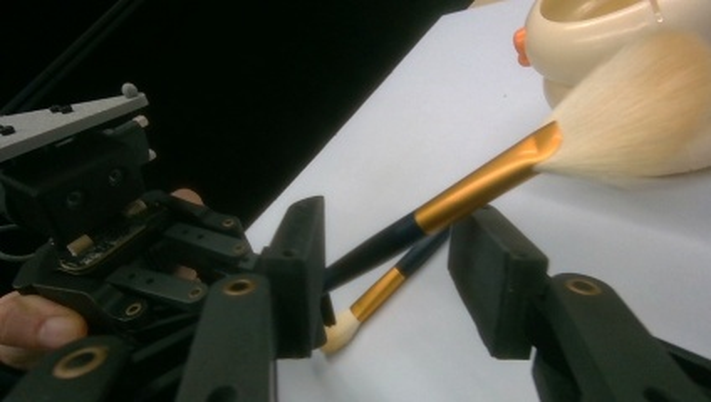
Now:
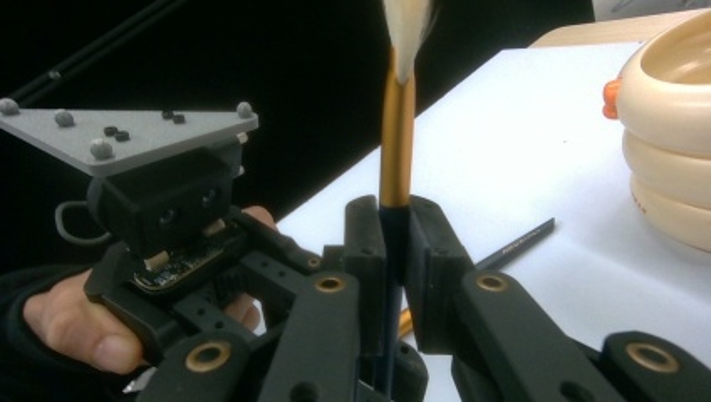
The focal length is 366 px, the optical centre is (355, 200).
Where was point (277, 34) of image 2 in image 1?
[223, 33]
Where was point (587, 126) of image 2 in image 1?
[524, 77]
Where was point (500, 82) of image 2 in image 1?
[443, 48]
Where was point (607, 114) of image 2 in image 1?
[522, 63]
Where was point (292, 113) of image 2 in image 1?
[253, 111]
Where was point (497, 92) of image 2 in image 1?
[441, 58]
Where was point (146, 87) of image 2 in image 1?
hidden
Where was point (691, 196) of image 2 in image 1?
hidden
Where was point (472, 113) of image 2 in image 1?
[419, 82]
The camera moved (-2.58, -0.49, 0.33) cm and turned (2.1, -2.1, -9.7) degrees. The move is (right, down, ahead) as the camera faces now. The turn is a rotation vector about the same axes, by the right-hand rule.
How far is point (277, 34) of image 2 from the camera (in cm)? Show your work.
Same point in image 1: (223, 33)
Lens distortion: small
With the camera's turn undone = (223, 33) rotated by (-2.1, 2.1, 9.7) degrees = (268, 33)
Shift in x = 268 − 277 = -9 px, too small to triangulate
Depth by eye ≈ 92.9 cm
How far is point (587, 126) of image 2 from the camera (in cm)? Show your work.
Same point in image 1: (524, 77)
Lens distortion: small
With the camera's turn undone = (524, 77) rotated by (-2.1, 2.1, 9.7) degrees = (556, 121)
Shift in x = 556 − 587 = -31 px
Pixels from centre = 556 − 355 = 201 px
Depth = (focal length × move right − pixels from centre × move ahead) ÷ shift = (366 × (-2.58) − 201 × 0.33) ÷ (-31) = (-944.28 − 66.33) ÷ (-31) = -1010.61 ÷ (-31) = 32.6 cm
